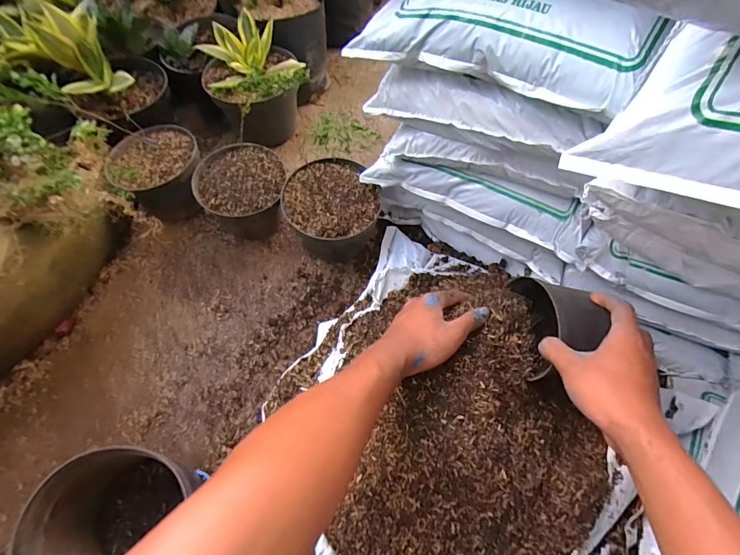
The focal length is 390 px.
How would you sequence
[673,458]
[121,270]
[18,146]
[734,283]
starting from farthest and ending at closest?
1. [121,270]
2. [18,146]
3. [734,283]
4. [673,458]

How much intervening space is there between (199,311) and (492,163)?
498 mm

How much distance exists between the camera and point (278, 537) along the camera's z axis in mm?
206

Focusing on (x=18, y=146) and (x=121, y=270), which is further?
(x=121, y=270)

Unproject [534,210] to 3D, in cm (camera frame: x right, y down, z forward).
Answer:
(21.9, -9.0, 51.8)

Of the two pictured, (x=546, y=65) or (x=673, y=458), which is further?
(x=546, y=65)

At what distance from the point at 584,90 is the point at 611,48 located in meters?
0.034

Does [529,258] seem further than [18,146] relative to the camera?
Yes

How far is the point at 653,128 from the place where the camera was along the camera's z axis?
24.5 centimetres

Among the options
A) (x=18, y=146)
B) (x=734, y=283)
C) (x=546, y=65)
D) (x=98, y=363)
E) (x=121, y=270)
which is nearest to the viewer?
(x=546, y=65)

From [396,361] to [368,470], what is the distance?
6.02 inches

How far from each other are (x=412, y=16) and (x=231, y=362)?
0.520 metres

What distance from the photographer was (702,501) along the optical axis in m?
0.262

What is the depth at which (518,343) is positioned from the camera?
0.453 metres

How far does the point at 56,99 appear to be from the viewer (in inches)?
21.64

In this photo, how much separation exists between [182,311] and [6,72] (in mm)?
401

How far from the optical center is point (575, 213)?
50.0 centimetres

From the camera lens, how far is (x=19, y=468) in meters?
0.527

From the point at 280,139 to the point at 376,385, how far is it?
629 mm

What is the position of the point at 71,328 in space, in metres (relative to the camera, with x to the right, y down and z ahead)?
(-0.468, 0.080, 0.610)

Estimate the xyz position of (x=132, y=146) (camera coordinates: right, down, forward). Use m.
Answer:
(-0.394, -0.216, 0.645)

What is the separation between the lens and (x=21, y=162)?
0.477 meters

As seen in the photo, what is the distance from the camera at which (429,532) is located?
41.8 cm
